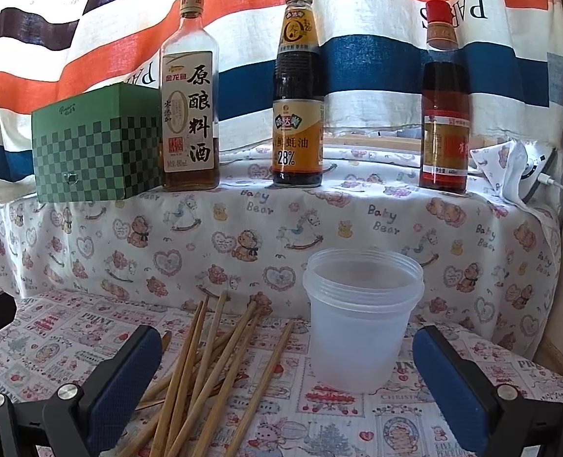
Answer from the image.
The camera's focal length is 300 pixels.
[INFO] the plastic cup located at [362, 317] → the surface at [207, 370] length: 0.147 m
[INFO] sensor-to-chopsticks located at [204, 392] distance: 0.208 m
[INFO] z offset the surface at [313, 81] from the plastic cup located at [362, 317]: 0.115 m
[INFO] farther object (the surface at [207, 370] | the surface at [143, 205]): The surface at [143, 205]
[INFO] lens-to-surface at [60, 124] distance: 0.284 m
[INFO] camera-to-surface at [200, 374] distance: 0.231 m
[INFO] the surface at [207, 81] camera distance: 0.304 m
